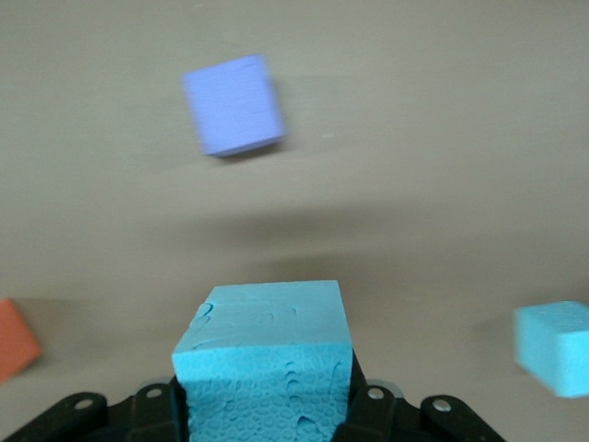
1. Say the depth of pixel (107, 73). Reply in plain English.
The depth is 0.301 m.
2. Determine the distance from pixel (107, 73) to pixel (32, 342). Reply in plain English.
roughly 0.256 m
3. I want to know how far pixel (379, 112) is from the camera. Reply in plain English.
0.321 m.
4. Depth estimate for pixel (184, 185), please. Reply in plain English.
Maybe 0.321 m.
